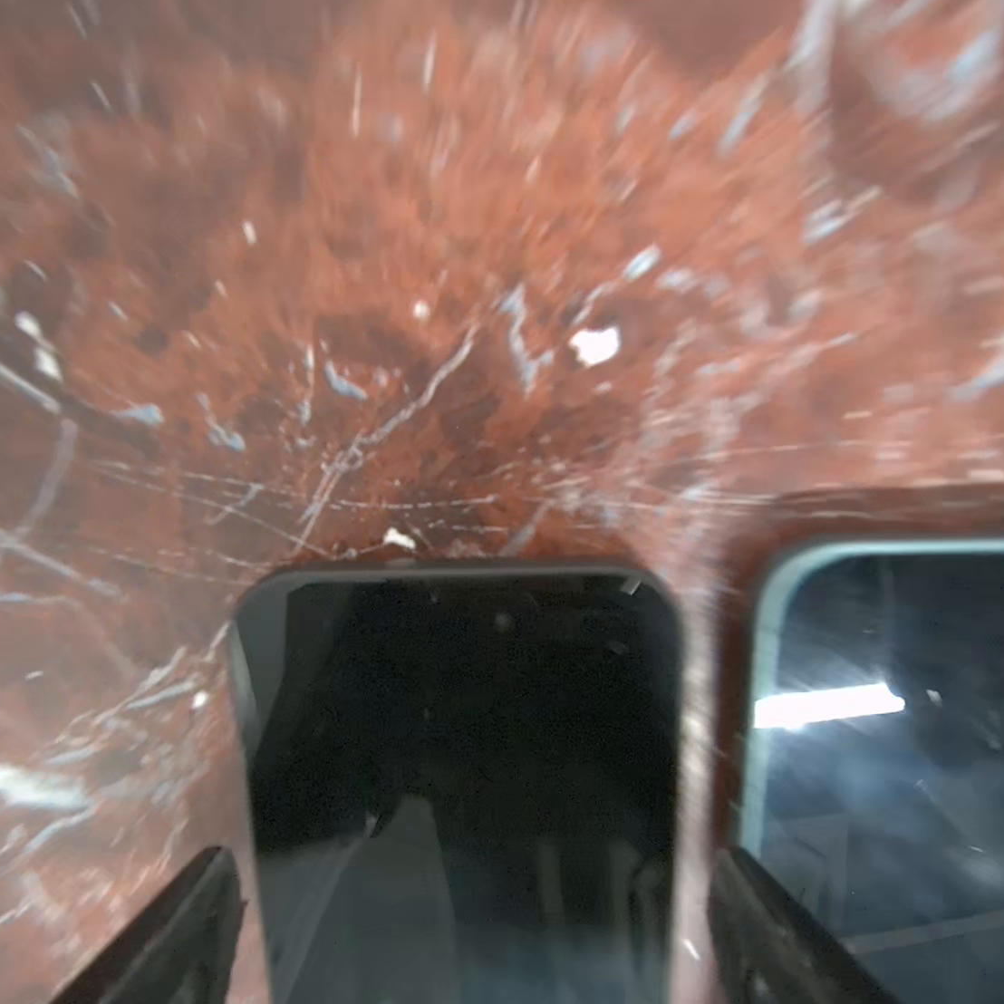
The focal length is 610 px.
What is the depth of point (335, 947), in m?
0.109
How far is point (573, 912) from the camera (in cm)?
10.7
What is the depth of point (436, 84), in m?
0.088
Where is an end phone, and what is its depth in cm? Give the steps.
Pixel: (462, 796)
Edges: (251, 823), (673, 823)
Apparent span = 673 - 251 = 422 px
Actual span: about 7.2 cm
Depth = focal length * actual span / apparent span = 610 * 7.2 / 422 = 10.4 cm
